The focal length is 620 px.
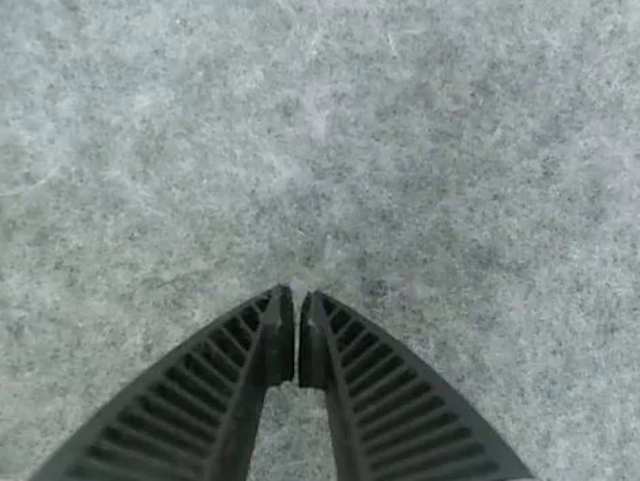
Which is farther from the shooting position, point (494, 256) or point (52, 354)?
point (494, 256)

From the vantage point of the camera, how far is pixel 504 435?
16.7 cm

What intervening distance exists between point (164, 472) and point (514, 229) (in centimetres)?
12.6

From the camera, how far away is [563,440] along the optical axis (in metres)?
0.168

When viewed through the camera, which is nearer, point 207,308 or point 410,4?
point 207,308

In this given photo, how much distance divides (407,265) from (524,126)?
58 mm

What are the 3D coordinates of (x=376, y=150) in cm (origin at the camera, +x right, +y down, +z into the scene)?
(1.6, -2.6, 17.6)

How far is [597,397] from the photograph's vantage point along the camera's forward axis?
172mm

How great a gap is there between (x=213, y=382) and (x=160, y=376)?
1.0cm

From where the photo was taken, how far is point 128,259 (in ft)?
0.521

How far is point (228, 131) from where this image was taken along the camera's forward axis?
6.66 inches

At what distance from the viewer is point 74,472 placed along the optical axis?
83 mm

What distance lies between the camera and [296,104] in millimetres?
174

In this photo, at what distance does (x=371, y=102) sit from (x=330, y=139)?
0.017 metres

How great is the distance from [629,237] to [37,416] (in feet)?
0.548

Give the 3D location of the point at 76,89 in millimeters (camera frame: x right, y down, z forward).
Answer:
(-66, -41, 165)

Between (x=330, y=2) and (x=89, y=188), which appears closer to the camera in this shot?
(x=89, y=188)

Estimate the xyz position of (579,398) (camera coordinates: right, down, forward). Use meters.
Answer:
(0.070, 0.043, 0.171)

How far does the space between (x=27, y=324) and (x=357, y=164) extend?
9.4 centimetres

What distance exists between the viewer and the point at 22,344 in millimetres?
152

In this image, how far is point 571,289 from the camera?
17.8cm
